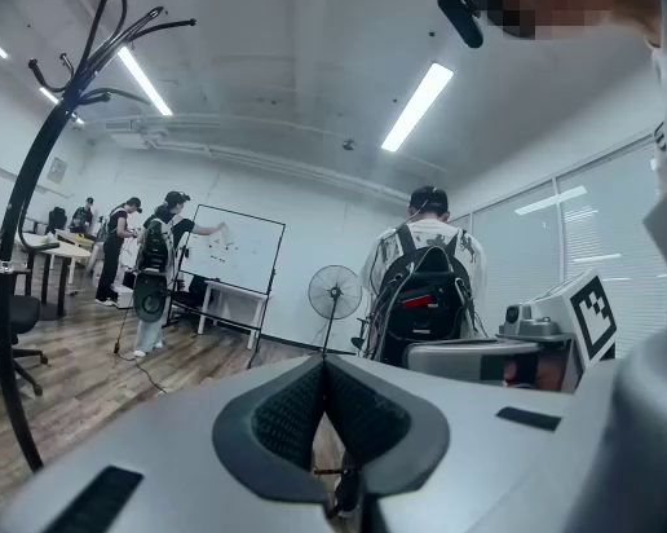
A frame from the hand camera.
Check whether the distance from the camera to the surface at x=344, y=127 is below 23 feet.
yes
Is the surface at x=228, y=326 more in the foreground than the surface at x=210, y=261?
no
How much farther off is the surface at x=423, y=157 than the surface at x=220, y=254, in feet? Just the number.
2.0
